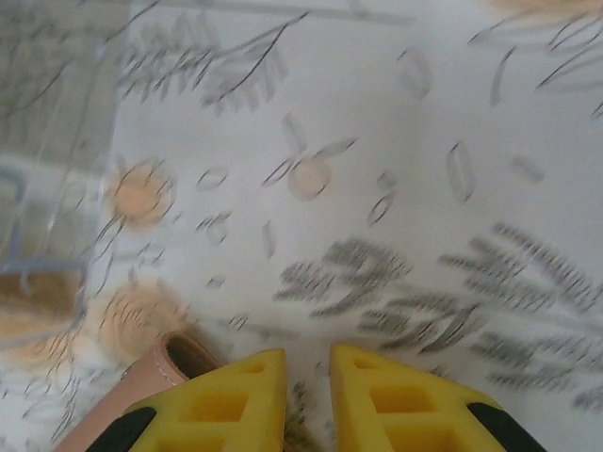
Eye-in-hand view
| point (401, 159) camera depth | 8.5 cm |
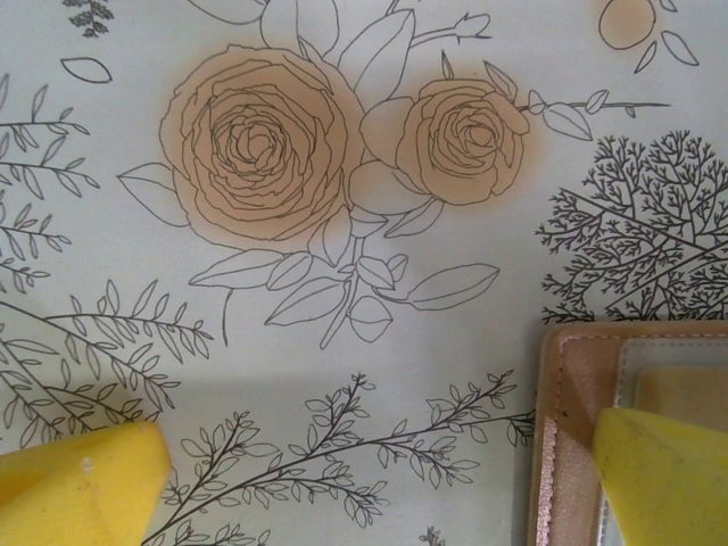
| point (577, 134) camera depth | 9.4 cm |
